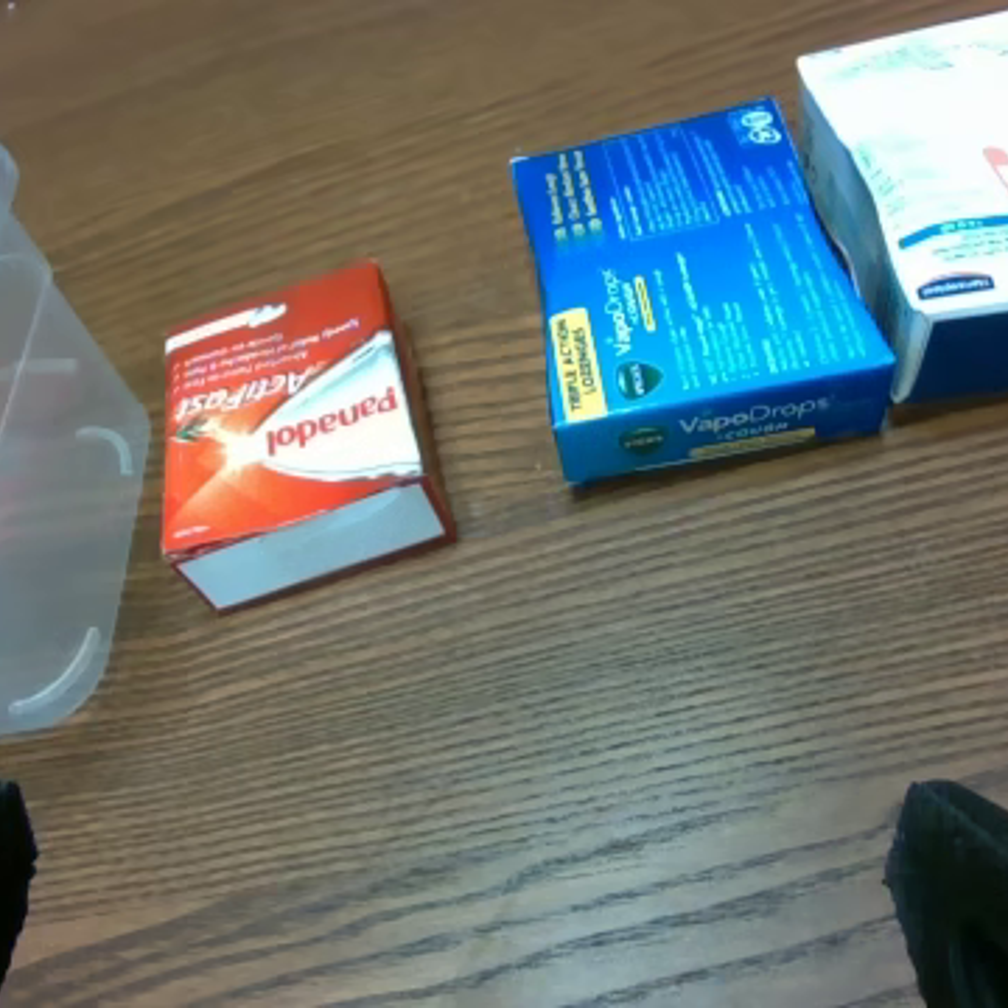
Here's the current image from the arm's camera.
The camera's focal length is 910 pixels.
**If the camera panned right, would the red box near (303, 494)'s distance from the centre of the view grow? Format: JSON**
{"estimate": "yes"}

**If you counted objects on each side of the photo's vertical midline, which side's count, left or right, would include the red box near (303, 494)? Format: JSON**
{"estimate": "left"}

